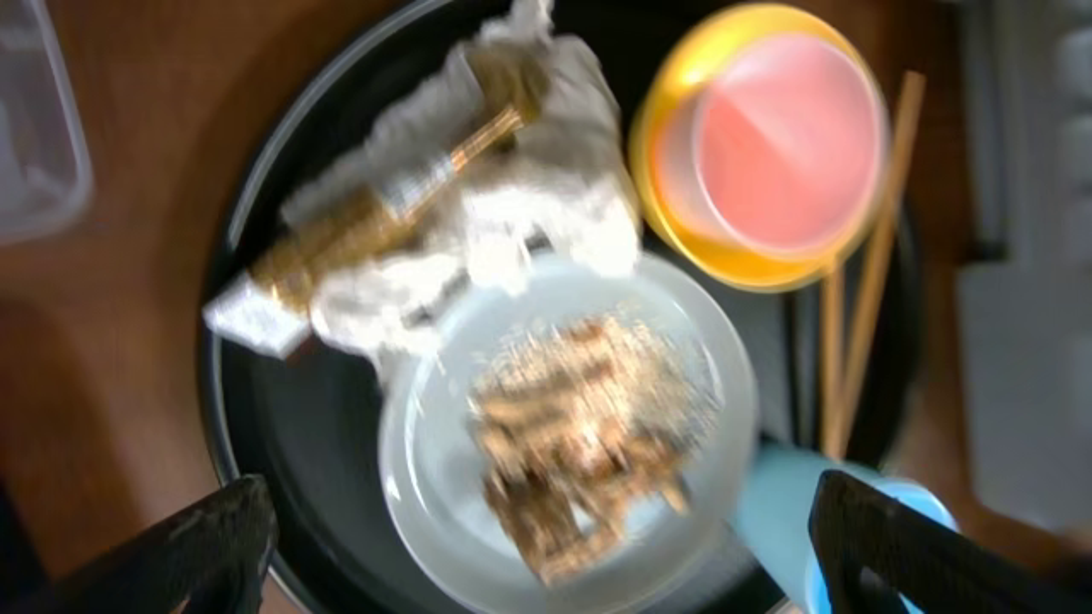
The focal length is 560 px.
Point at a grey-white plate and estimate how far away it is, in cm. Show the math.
Location: (456, 543)
Edges: (380, 437), (756, 431)
Span in the image = √((756 - 380)² + (437 - 431)²) = 376 px
Actual span ≈ 19.1 cm
Depth = focal length × actual span / span in the image = 560 × 19.1 / 376 = 28.4 cm
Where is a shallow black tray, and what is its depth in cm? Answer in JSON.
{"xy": [290, 410], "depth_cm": 24.5}
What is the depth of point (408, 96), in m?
0.243
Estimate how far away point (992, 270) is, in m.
0.318
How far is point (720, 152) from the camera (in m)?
0.196
